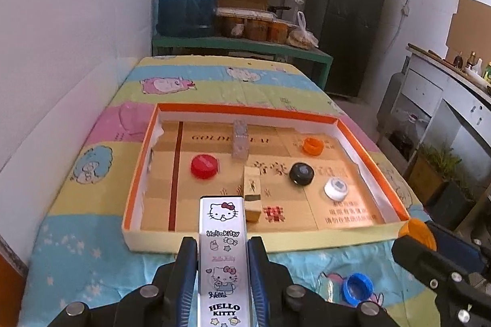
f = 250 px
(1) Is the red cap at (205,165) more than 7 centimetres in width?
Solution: No
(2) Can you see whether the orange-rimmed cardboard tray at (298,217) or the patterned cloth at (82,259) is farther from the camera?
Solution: The orange-rimmed cardboard tray
